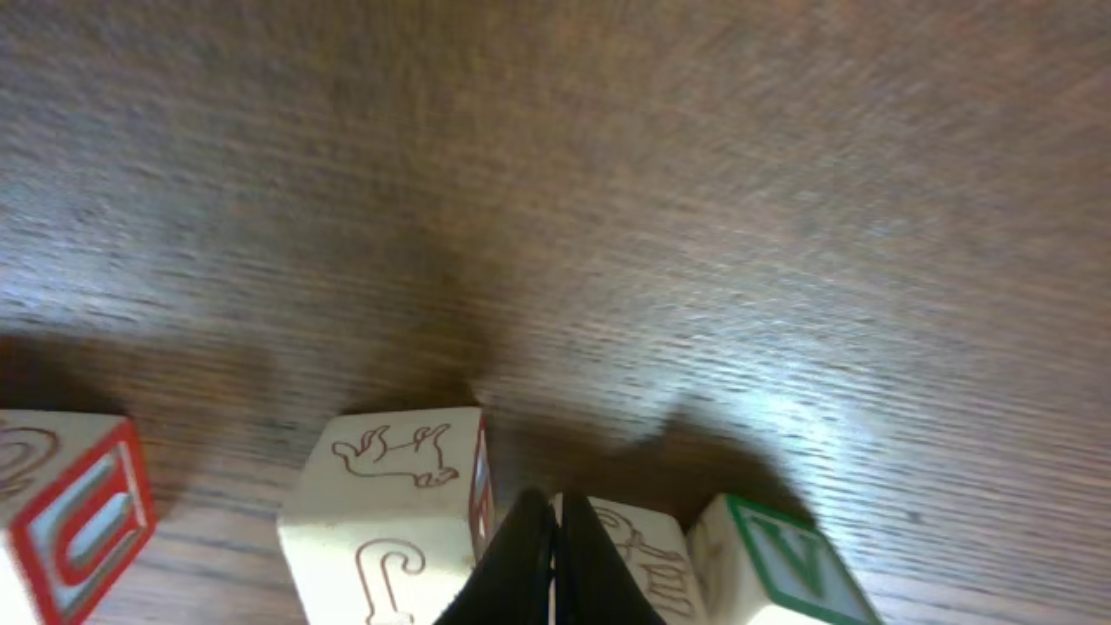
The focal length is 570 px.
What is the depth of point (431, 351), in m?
0.108
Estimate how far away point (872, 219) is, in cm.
10.1
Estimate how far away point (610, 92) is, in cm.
9.1
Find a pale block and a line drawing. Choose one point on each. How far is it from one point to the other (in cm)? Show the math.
Pale block: pixel (776, 580), depth ≈ 10.5 cm
Line drawing: pixel (379, 459), depth ≈ 9.9 cm
Offset across the image ≈ 7.6 cm
Depth offset = 10.5 − 9.9 = 0.6 cm
Straight-line distance = √(offset across the image² + depth offset²) = √(7.6² + 0.6²) = 7.6 cm
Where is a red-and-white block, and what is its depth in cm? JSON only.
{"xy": [75, 488], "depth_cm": 9.9}
